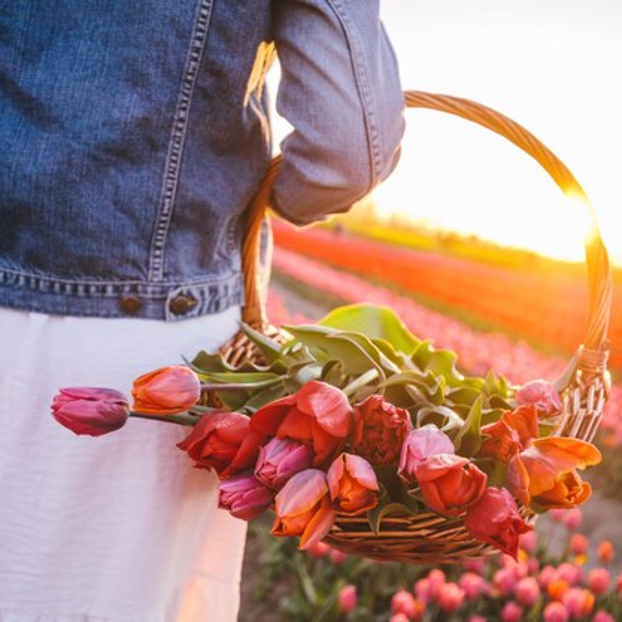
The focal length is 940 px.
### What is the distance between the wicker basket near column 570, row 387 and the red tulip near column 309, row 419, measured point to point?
35.9cm.

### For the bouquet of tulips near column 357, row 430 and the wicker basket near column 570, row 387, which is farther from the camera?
The wicker basket.

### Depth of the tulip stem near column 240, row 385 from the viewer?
84.0cm.

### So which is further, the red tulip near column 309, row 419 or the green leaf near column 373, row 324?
The green leaf.

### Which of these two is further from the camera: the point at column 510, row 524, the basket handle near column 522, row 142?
The basket handle near column 522, row 142.

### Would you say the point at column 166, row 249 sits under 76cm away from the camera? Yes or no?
No.

